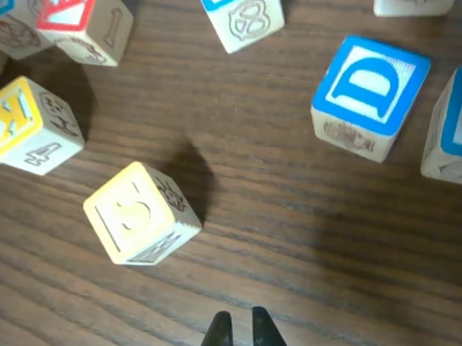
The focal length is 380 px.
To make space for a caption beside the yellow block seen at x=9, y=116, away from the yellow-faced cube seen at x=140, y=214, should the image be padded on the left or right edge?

Left

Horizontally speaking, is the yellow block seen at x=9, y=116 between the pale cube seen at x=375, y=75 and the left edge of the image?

Yes

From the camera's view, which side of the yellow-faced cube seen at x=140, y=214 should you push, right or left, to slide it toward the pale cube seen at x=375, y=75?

Left

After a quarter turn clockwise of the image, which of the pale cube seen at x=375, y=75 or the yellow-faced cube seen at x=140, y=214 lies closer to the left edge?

The yellow-faced cube

